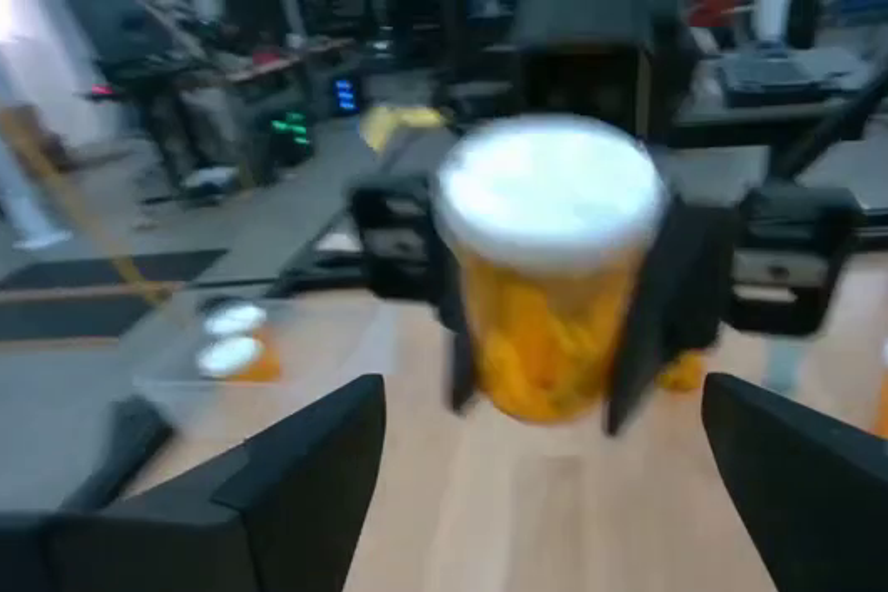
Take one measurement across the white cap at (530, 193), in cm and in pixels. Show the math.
Actual span ≈ 4.6 cm
Endpoints: (438, 193), (664, 193)
Apparent span = 664 - 438 = 226 px
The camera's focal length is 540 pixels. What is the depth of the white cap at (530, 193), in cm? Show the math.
Distance from the camera = focal length * actual span / apparent span = 540 * 4.6 / 226 = 11.0 cm
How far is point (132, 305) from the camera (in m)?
2.71
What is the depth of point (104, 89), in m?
3.54
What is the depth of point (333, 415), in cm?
8.6
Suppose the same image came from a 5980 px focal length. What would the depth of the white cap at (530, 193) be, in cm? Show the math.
Distance from the camera = focal length * actual span / apparent span = 5980 * 4.6 / 226 = 121.7 cm
